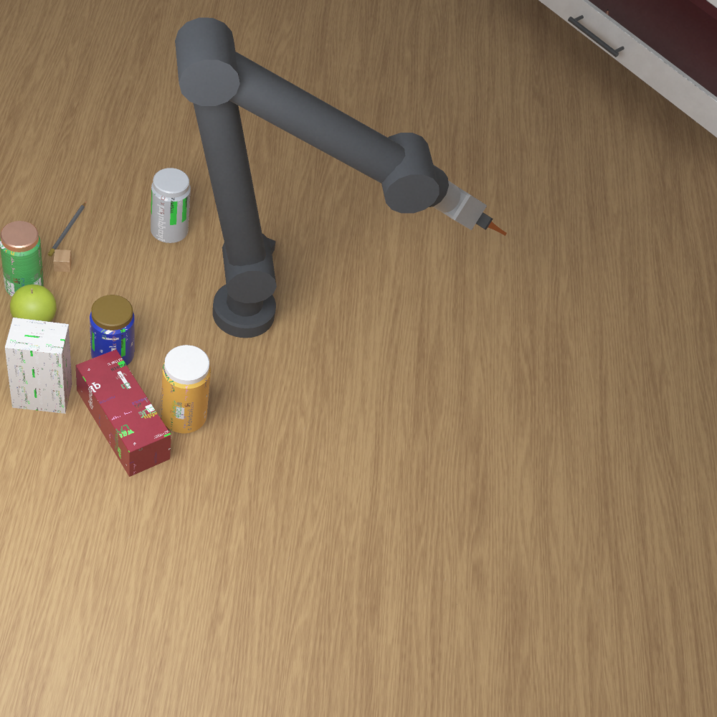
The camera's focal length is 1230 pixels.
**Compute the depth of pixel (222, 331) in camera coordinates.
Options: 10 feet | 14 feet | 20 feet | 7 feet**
7 feet

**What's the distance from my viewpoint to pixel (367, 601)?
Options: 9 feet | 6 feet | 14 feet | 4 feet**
6 feet

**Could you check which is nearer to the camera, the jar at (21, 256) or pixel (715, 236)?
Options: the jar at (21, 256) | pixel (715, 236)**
the jar at (21, 256)

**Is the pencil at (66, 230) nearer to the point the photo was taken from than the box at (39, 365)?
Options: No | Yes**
No

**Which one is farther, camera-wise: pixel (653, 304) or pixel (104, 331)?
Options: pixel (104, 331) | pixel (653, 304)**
pixel (653, 304)

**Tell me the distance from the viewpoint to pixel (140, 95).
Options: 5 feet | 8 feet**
8 feet

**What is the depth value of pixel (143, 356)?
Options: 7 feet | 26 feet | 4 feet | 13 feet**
7 feet

